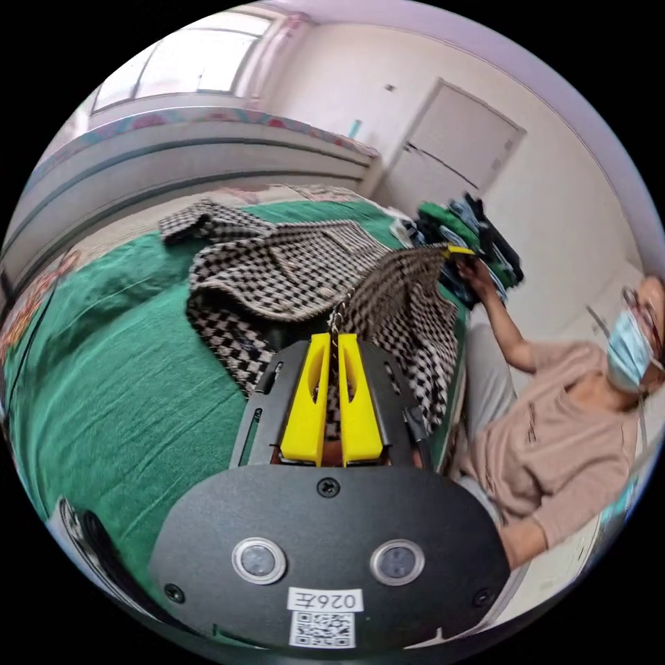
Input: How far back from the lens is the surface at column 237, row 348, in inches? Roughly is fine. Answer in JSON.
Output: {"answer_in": 11}
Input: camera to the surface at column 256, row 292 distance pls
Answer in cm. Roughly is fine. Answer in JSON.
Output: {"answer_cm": 36}
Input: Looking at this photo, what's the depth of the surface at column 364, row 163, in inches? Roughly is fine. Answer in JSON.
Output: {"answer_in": 81}
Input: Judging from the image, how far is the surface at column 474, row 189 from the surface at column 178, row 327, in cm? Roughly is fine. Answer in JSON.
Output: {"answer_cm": 317}
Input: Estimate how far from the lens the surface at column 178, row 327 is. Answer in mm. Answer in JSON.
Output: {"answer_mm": 277}
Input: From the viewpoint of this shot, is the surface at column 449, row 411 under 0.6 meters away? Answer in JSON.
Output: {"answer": true}
